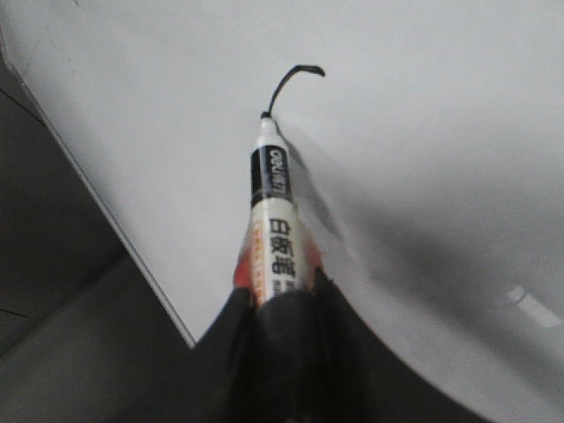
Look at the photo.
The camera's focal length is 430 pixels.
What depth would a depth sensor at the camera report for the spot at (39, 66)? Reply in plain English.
Looks like 0.505 m.
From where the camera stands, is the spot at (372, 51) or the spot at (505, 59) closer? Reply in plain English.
Pretty sure it's the spot at (505, 59).
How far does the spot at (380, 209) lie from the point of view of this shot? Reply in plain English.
The spot at (380, 209) sits about 0.155 m away.
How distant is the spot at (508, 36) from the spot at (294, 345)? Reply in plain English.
About 0.088 m, straight-line.
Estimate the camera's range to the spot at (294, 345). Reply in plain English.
The spot at (294, 345) sits about 0.087 m away.
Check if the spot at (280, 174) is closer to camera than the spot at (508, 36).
Nope.
